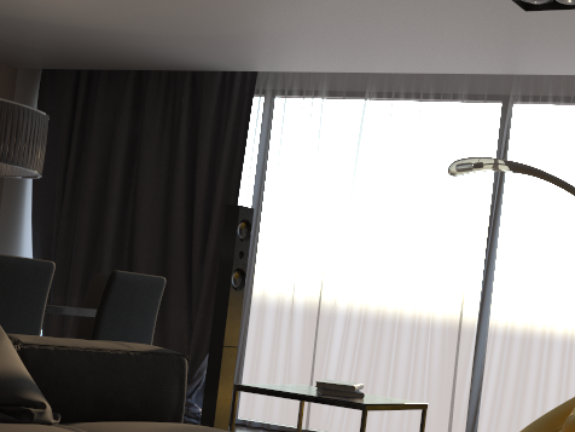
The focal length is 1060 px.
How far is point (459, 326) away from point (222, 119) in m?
2.41

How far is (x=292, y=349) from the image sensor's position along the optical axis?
768cm

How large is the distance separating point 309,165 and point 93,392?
13.9 feet

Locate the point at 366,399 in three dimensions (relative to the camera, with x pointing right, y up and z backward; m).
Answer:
(0.29, -0.68, -3.93)

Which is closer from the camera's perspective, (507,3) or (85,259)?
(507,3)

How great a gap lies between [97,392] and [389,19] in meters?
2.95

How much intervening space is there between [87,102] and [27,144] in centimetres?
324

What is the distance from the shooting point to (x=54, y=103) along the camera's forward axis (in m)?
9.00

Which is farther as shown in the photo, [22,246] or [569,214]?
[22,246]

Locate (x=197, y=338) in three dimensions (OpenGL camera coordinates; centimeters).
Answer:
(-65, -89, -795)

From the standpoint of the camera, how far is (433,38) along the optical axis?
6.10 meters

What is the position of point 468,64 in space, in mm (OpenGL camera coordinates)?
(1112, 935, -6564)

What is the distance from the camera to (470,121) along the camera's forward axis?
7263 mm

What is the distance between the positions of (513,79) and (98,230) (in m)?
3.42

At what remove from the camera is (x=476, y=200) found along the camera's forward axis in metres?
7.15

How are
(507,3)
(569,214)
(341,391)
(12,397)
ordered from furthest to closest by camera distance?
(569,214), (507,3), (341,391), (12,397)

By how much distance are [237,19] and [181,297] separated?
2479 mm

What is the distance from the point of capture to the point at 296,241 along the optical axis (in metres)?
7.86

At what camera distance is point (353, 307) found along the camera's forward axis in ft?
24.6

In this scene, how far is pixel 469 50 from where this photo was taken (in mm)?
6231

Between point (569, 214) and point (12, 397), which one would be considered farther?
point (569, 214)

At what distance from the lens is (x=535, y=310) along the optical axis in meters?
6.80

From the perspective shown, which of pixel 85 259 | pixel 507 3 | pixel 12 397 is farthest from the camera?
pixel 85 259
